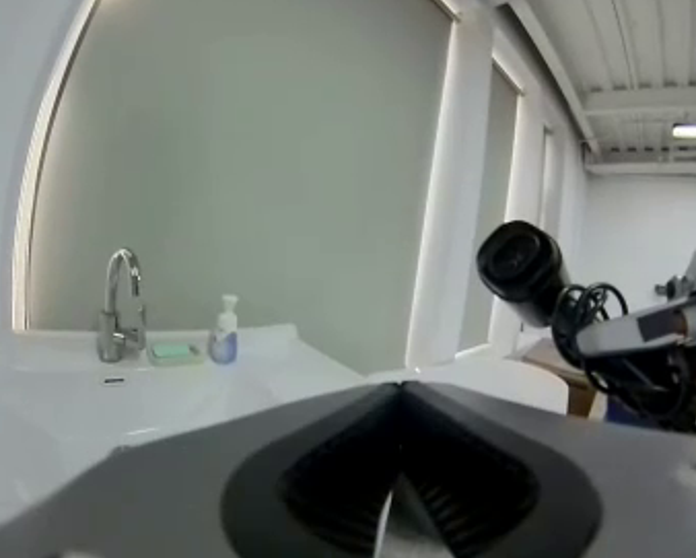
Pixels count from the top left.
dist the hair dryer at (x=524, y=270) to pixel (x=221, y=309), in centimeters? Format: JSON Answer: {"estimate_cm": 92.5}
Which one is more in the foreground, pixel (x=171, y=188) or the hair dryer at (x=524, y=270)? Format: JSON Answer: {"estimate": "hair dryer at (x=524, y=270)"}
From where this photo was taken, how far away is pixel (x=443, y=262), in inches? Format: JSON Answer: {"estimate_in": 58.2}
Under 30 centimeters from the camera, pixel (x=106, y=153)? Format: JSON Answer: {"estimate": false}
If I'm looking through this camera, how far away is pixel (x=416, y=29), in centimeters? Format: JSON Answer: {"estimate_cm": 125.7}
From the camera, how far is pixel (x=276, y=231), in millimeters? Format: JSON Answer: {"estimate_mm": 1045}
